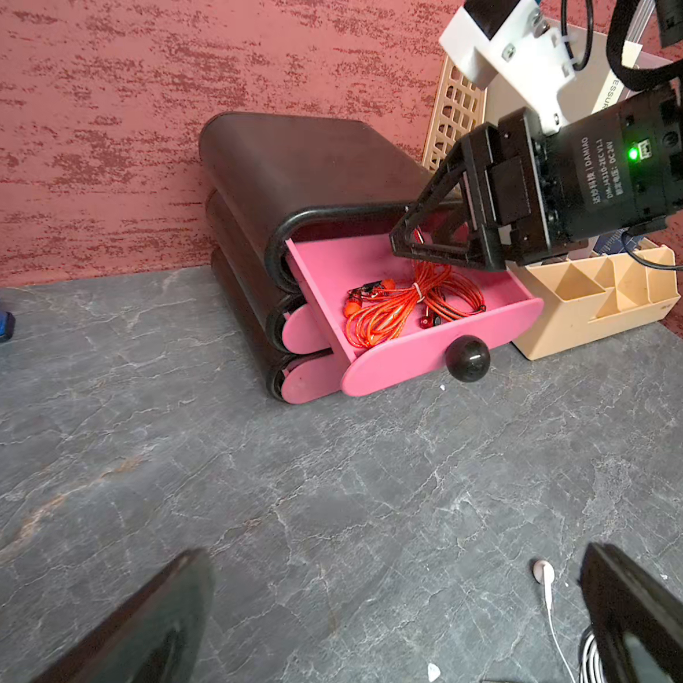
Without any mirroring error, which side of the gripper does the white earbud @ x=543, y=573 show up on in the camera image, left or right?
right

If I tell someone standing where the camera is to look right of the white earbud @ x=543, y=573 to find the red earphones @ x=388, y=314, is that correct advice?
no

